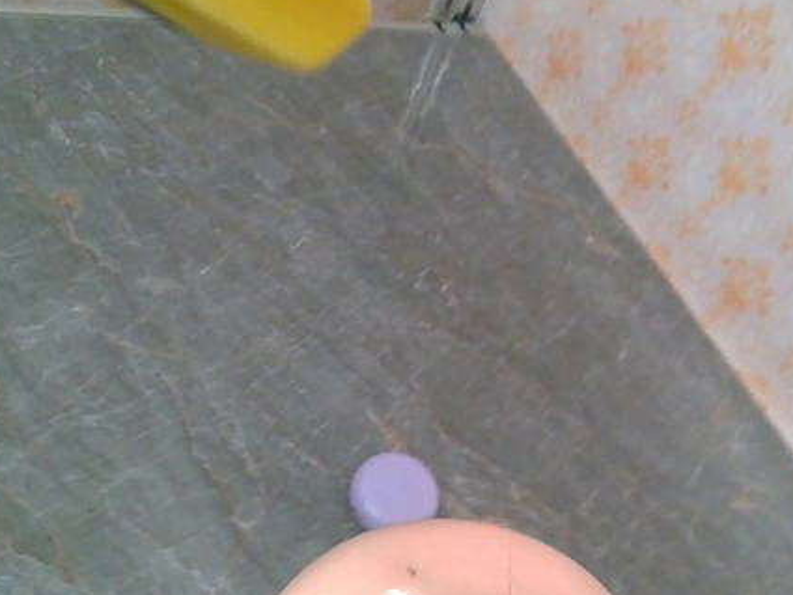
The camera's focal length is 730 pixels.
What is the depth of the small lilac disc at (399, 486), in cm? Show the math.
Physical span ≈ 4.8 cm
Edges: (351, 496), (436, 480)
Apparent span = √((436 - 351)² + (496 - 480)²) = 86 px
Depth = focal length × physical span / apparent span = 730 × 4.8 / 86 = 40.7 cm
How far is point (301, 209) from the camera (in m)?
0.503
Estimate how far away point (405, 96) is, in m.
0.623
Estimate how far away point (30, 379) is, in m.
0.367
